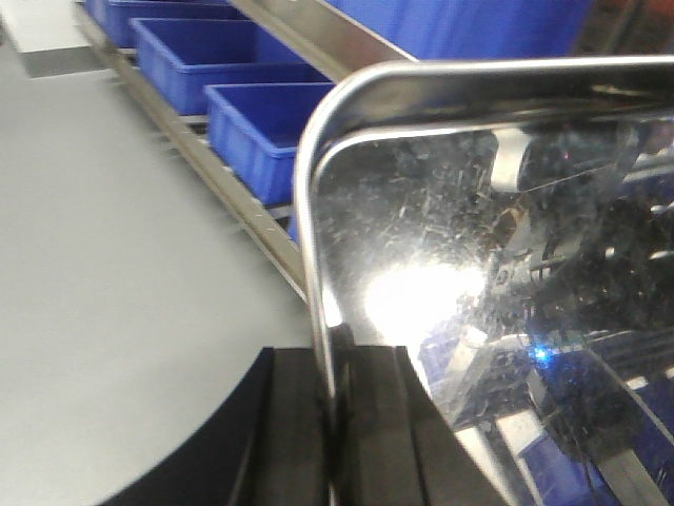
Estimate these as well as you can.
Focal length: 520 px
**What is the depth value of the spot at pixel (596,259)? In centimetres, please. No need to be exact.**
roughly 20 cm

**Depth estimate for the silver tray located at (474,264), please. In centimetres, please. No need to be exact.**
roughly 18 cm

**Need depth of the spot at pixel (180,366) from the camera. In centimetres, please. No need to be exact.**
roughly 104 cm

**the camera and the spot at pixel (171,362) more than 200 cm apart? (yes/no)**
no

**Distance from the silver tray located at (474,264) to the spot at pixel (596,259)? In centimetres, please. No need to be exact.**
roughly 6 cm

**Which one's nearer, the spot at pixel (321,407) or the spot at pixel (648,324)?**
the spot at pixel (321,407)

